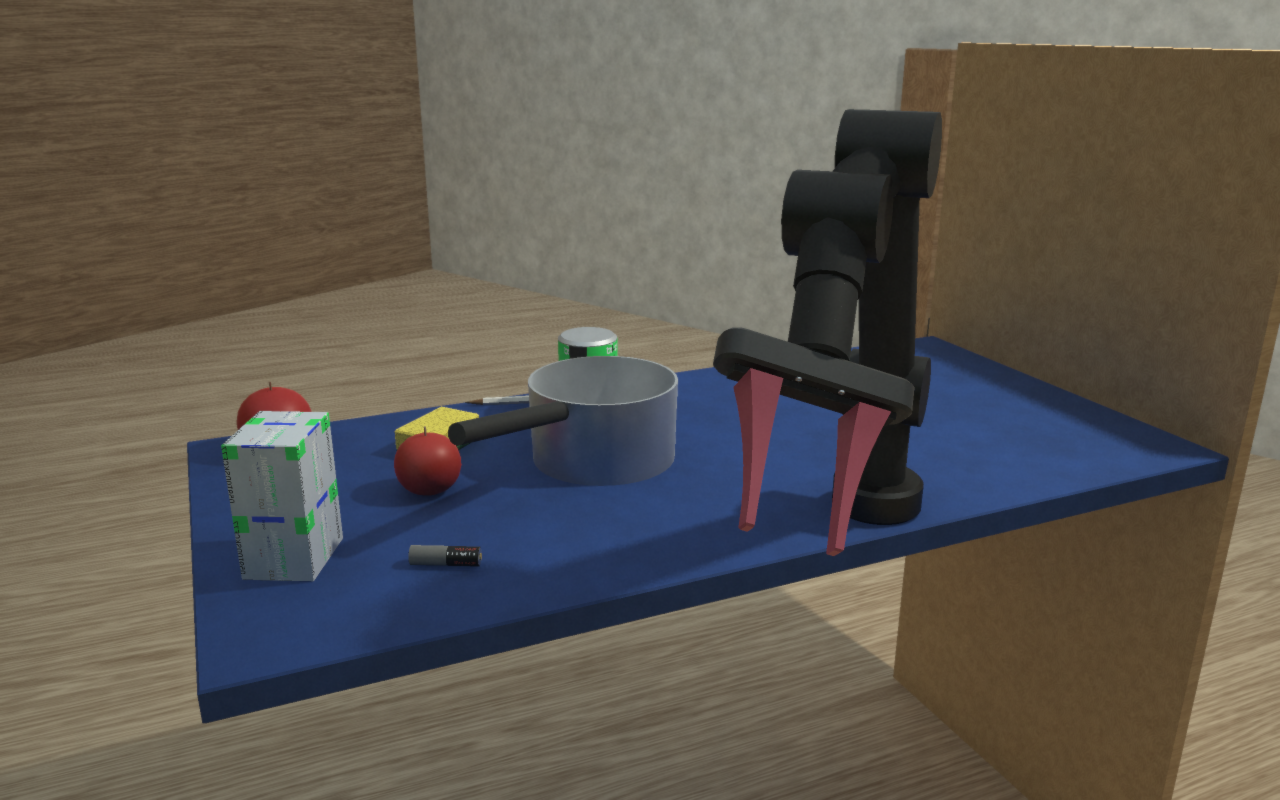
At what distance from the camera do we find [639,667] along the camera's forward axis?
75.18 inches

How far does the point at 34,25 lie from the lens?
3.45 meters

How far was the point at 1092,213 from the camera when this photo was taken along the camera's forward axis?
1.31 meters

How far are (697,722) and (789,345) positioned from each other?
1180 millimetres

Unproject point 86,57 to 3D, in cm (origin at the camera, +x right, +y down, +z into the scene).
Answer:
(-195.9, -121.2, 359.7)

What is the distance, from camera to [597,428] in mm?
1084

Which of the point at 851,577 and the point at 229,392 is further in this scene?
the point at 229,392

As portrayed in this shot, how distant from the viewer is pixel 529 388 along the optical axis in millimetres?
1133

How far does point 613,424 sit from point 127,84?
3.43 metres

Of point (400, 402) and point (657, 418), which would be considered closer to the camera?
point (657, 418)

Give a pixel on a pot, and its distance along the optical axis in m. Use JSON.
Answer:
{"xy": [592, 429], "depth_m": 1.086}

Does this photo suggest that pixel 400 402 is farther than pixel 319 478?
Yes

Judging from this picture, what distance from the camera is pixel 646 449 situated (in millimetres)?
1111

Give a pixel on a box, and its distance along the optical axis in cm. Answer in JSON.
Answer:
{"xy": [283, 495], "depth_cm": 89.0}

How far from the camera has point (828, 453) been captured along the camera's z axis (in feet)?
3.91

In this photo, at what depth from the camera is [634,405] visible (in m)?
1.08

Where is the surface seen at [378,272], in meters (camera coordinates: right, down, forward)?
(-1.225, -0.597, 4.761)

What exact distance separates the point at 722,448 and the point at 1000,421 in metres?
0.37

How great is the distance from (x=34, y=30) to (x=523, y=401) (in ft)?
10.20
